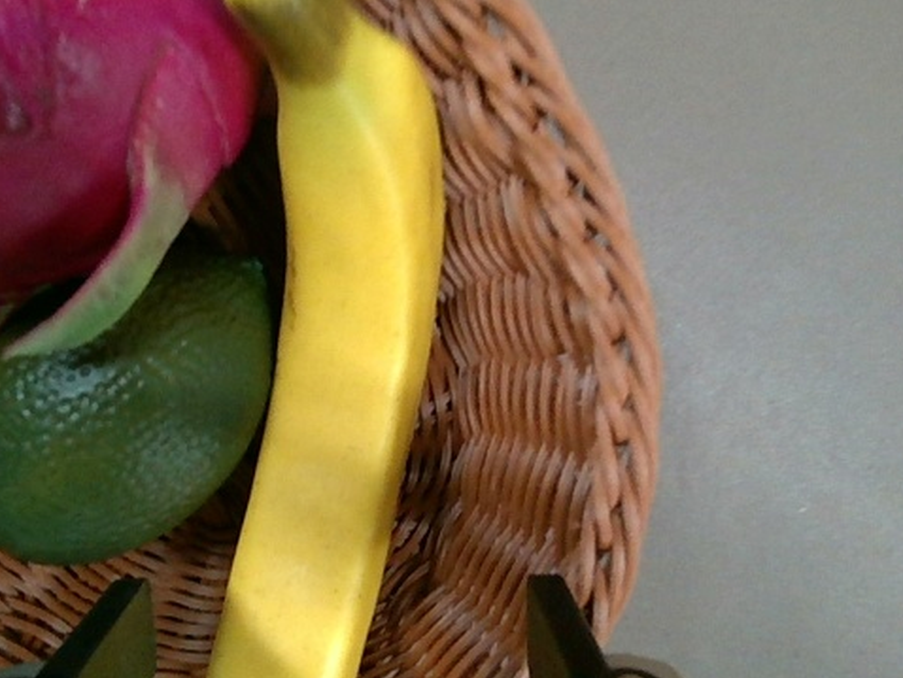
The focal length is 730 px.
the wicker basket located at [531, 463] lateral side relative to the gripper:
Right.
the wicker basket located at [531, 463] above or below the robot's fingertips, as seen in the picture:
Above.
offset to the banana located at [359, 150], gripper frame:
Right: 5mm, then up: 97mm, then back: 11mm.
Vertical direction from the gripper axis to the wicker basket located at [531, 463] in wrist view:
Up.
